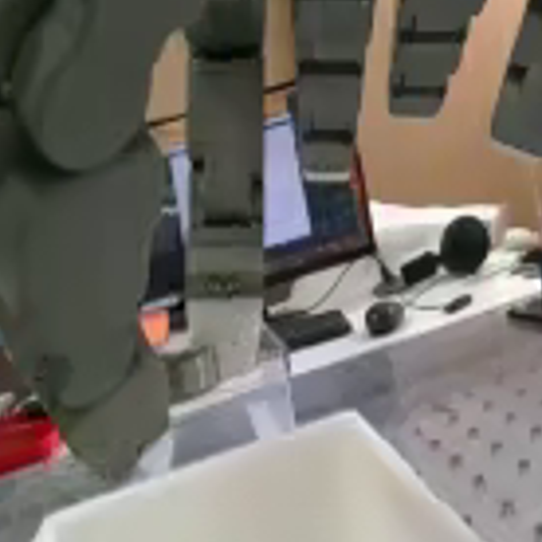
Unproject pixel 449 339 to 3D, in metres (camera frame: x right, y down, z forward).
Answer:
(0.166, 0.048, 0.489)

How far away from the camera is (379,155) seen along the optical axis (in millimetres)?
2689

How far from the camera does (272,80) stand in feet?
9.463

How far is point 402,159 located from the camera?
2.714 m

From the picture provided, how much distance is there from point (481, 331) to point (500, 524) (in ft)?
0.939

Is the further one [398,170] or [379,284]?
[398,170]

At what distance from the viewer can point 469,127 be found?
2799 mm

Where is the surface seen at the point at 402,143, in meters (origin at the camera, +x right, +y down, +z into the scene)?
(0.665, -0.484, 2.716)

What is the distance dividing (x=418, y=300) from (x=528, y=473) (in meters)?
0.825

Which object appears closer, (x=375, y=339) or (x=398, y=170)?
(x=375, y=339)

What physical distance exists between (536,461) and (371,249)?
0.914 meters

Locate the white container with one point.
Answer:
(249, 512)

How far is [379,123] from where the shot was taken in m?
2.693

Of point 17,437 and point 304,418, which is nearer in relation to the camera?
point 304,418

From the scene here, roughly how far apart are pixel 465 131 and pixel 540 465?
276.8 cm

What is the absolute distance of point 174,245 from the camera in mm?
1155

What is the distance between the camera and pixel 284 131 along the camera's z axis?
3.853 ft

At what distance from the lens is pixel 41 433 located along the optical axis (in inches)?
31.98
